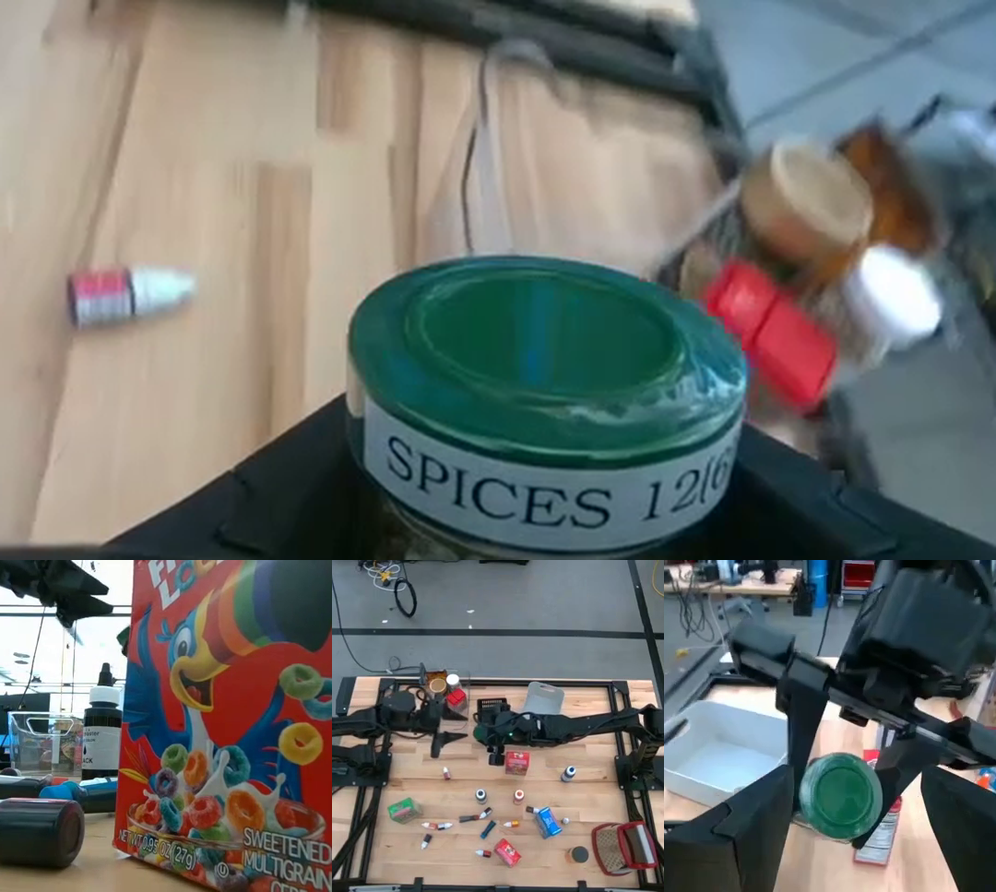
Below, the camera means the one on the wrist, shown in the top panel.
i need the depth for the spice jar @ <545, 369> 2.9 in
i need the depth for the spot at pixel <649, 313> 3.4 in
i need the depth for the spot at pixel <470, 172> 16.2 in
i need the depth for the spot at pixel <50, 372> 10.2 in
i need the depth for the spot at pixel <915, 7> 135.1 in
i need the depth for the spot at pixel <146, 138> 13.1 in
